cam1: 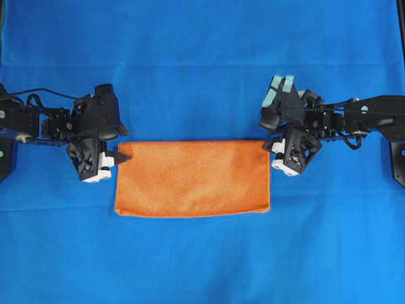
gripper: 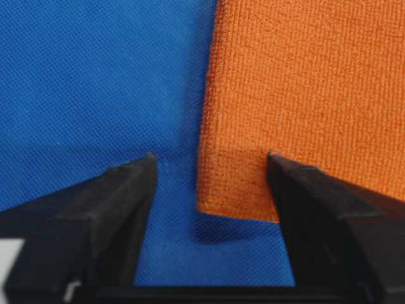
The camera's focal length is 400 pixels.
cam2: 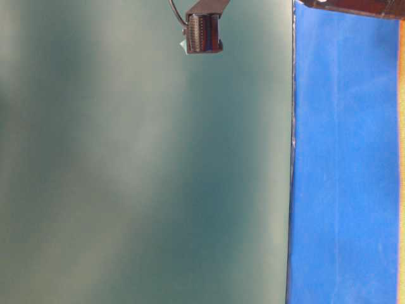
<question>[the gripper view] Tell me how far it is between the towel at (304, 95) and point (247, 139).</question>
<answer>About 3.2 centimeters</answer>
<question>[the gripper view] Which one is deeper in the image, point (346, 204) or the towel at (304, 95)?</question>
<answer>The towel at (304, 95)</answer>
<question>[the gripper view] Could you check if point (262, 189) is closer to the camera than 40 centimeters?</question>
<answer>Yes</answer>
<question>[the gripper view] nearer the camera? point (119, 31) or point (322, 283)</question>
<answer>Point (322, 283)</answer>
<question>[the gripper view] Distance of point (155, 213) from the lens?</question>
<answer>About 16.9 centimeters</answer>
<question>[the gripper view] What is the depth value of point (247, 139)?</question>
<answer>About 16.7 centimeters</answer>
